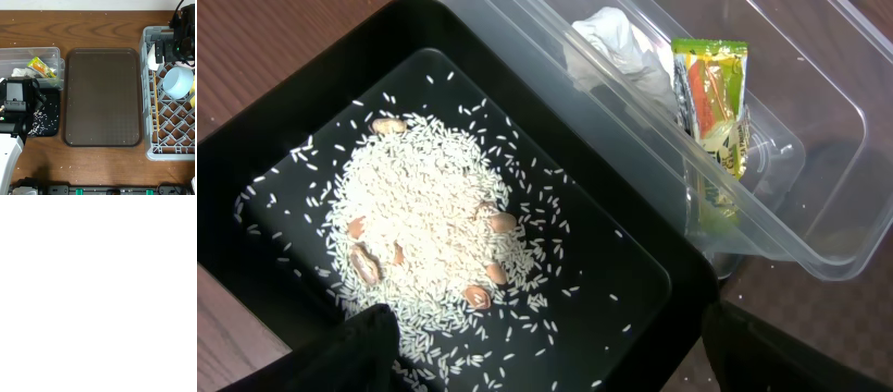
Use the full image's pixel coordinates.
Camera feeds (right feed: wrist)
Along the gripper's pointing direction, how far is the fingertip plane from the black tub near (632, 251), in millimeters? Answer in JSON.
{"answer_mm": 136}
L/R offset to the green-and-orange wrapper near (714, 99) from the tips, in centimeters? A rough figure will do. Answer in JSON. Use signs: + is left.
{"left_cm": -12}
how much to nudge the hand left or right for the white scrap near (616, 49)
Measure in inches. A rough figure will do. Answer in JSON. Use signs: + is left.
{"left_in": -2}
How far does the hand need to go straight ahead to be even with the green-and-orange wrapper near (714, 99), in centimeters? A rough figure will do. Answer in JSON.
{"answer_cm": 18}
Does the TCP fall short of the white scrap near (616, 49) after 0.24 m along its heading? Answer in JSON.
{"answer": false}
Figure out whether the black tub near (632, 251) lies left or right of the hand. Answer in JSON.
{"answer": "right"}
